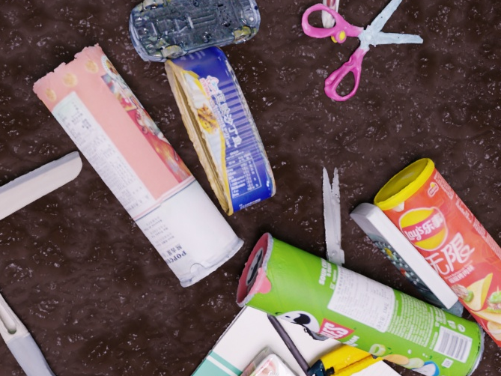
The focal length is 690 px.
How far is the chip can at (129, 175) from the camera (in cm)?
61.6
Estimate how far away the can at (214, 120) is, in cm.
62.9
